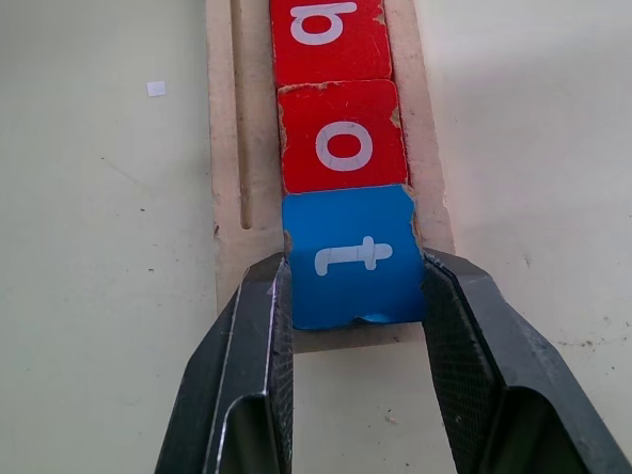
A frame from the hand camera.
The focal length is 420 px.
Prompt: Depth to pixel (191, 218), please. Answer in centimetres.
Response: The camera is 11.9 centimetres from pixel (191, 218).

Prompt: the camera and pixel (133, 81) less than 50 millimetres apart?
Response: No.

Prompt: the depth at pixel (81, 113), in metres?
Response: It's about 0.128 metres away.

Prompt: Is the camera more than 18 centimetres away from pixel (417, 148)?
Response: No.

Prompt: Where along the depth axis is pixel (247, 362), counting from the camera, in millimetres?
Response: It's 63 millimetres away.

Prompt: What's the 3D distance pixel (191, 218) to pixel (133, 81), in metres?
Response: Looks like 0.049 metres.

